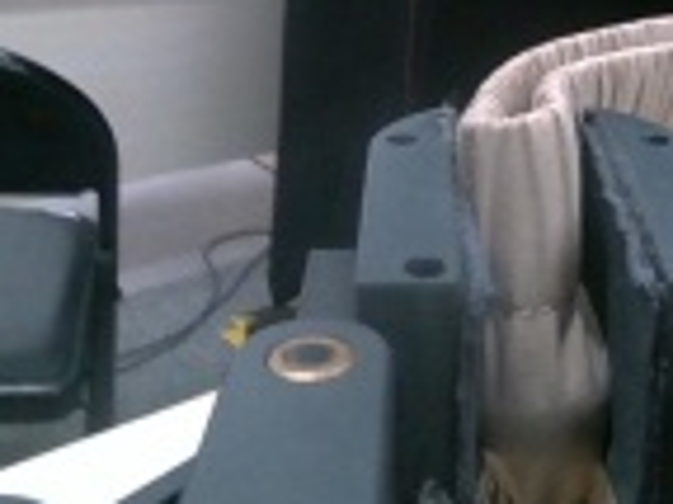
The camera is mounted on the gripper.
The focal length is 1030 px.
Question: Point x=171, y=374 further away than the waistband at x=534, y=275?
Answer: yes

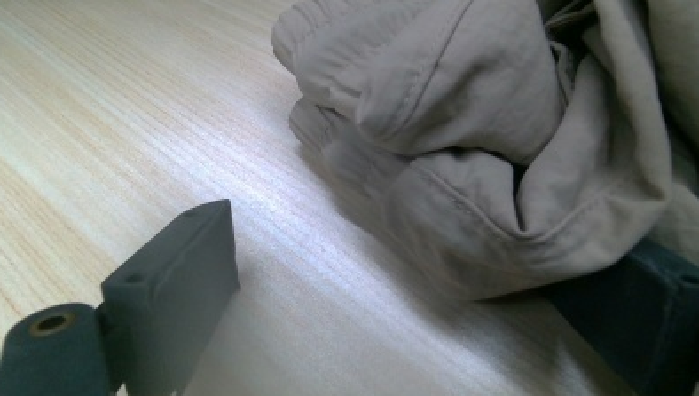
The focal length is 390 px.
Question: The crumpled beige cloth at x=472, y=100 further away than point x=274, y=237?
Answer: no

